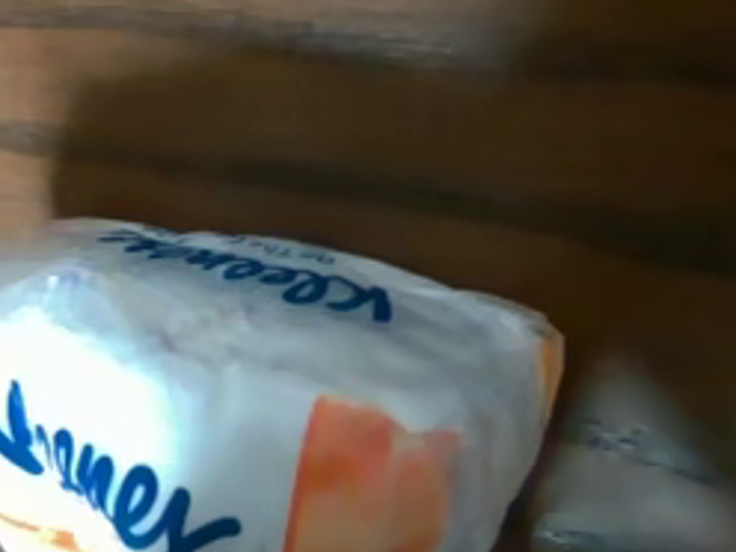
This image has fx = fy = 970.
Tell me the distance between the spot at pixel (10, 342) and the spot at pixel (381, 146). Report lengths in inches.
Looks like 1.4 inches.

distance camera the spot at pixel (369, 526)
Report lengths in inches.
Its depth is about 2.6 inches.

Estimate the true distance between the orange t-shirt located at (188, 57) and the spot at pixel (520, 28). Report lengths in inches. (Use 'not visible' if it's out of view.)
not visible

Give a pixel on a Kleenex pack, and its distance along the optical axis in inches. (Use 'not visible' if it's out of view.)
(238, 455), 2.6 inches

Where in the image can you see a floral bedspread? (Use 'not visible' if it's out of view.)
not visible

